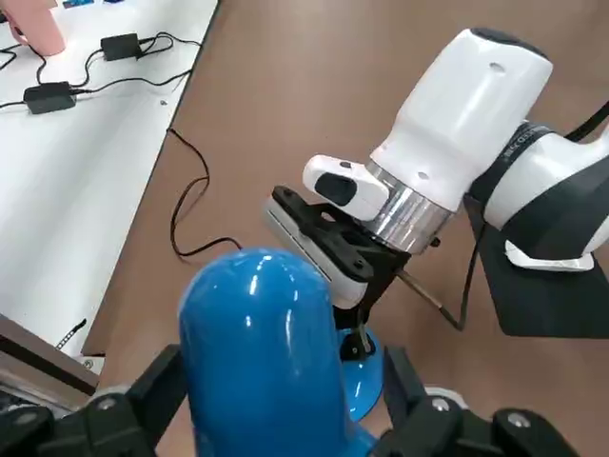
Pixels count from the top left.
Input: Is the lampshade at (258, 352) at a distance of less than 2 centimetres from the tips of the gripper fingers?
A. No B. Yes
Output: A. No
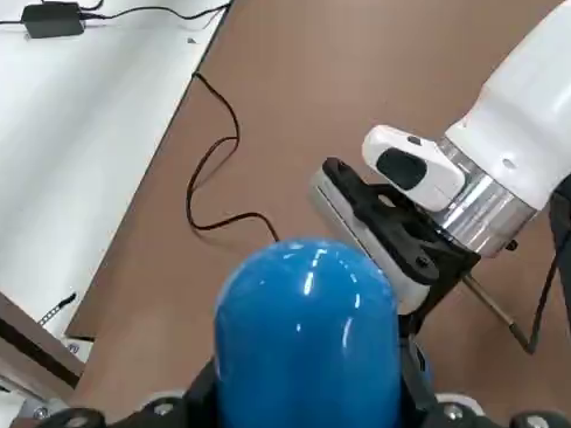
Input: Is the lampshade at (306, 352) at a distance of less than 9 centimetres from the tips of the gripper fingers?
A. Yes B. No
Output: A. Yes
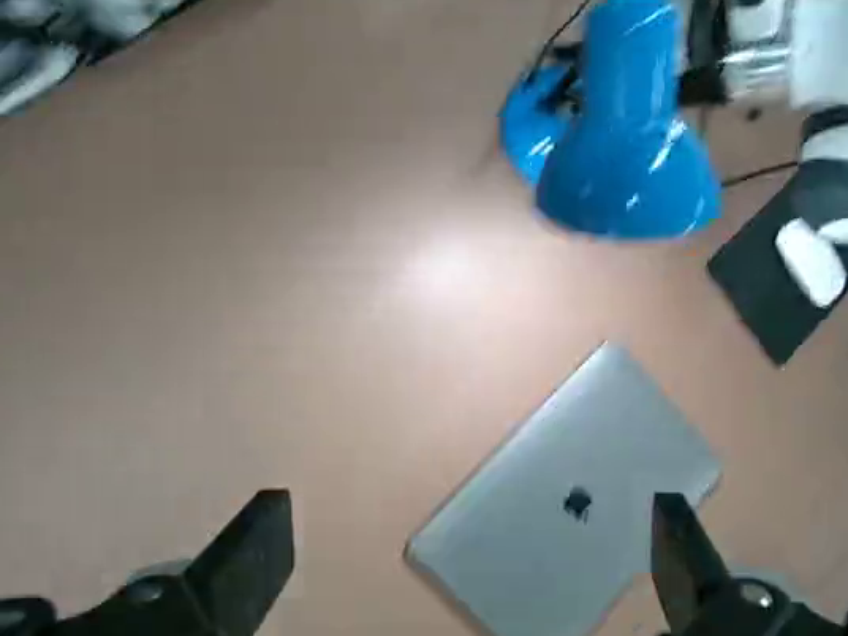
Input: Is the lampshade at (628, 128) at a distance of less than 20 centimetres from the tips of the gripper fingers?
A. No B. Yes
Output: A. No
